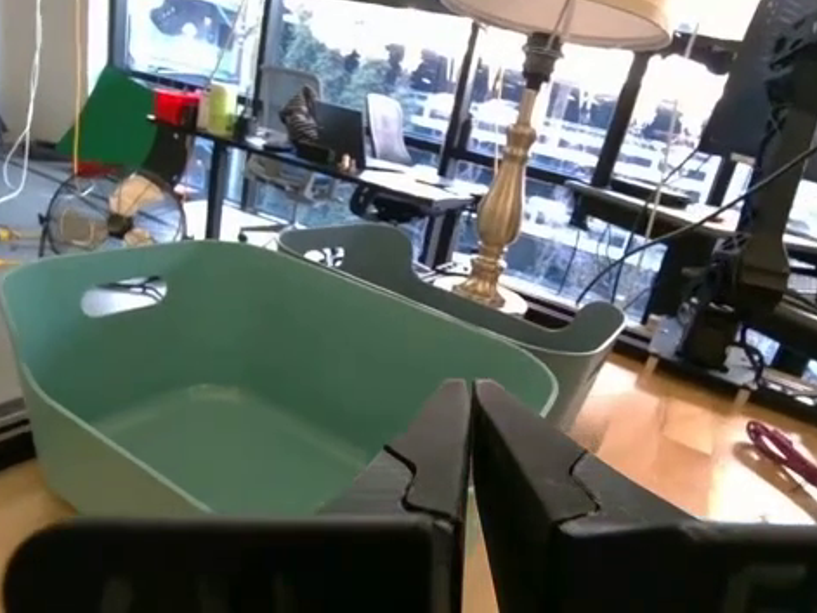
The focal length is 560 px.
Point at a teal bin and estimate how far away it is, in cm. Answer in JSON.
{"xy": [226, 379], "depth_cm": 44.7}
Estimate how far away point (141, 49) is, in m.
4.104
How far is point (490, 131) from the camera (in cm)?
337.0
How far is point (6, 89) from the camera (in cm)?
404.5
